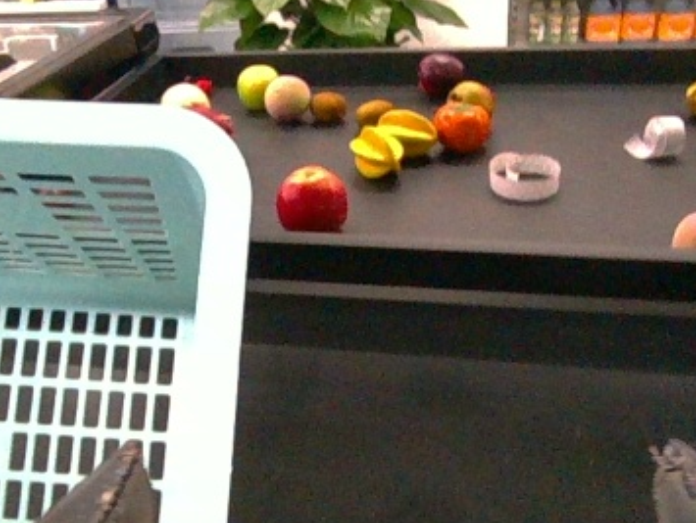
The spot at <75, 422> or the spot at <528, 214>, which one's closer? The spot at <75, 422>
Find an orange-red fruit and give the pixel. <463, 128>
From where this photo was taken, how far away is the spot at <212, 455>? 0.270 meters
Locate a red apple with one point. <310, 198>
